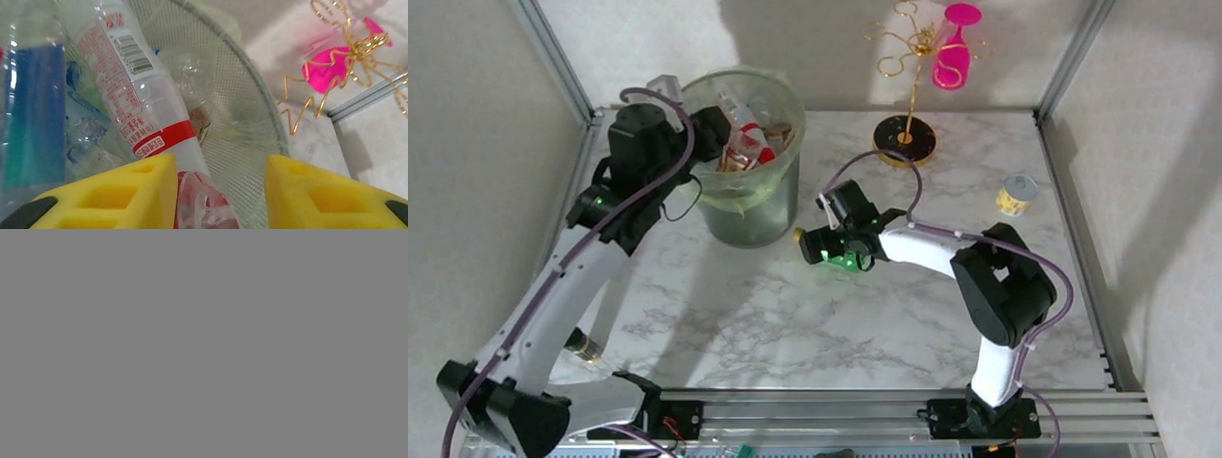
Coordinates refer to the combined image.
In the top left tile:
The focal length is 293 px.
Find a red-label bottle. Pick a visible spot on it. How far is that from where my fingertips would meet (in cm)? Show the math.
Where the fingertips would meet: pixel (221, 168), depth: about 9.5 cm
Red-label bottle: pixel (131, 87), depth: about 20.5 cm
Forward = object depth - fingertip depth = 20.5 - 9.5 = 11.0 cm
Right of the fingertips: about -6.2 cm
Down from the fingertips: about -2.3 cm
Distance = sqrt(forward^2 + right^2 + down^2) = sqrt(11.0^2 + (-6.2)^2 + (-2.3)^2) = 12.8 cm
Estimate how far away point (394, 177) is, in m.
0.758
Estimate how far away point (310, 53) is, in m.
0.681
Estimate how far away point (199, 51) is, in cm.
29.3
